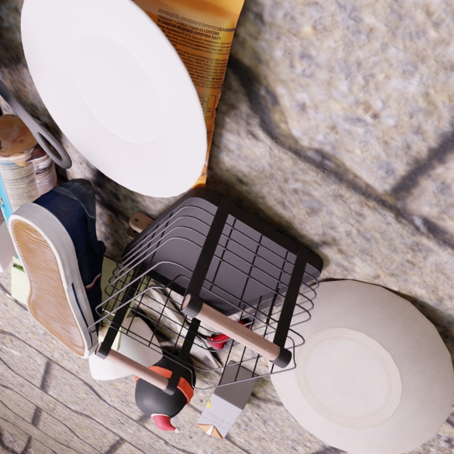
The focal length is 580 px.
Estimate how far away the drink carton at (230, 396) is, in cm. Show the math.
Endpoints: (245, 367), (210, 435)
True size: about 11.6 cm
Size in the image = sqrt((245 - 210)^2 + (435 - 367)^2) = 76 px
Distance from the camera = focal length * true size / size in the image = 580 * 11.6 / 76 = 88.5 cm
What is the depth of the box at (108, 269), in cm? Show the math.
Endpoints: (10, 272), (156, 343)
True size: about 22.9 cm
Size in the image = sqrt((156 - 10)^2 + (343 - 272)^2) = 162 px
Distance from the camera = focal length * true size / size in the image = 580 * 22.9 / 162 = 82.0 cm
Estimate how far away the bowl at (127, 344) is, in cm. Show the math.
Endpoints: (89, 366), (157, 340)
True size: about 11.3 cm
Size in the image = sqrt((157 - 89)^2 + (366 - 340)^2) = 73 px
Distance from the camera = focal length * true size / size in the image = 580 * 11.3 / 73 = 89.8 cm
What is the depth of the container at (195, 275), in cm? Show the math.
Endpoints: (121, 255), (303, 341)
True size: about 21.6 cm
Size in the image = sqrt((303 - 121)^2 + (341 - 255)^2) = 201 px
Distance from the camera = focal length * true size / size in the image = 580 * 21.6 / 201 = 62.3 cm
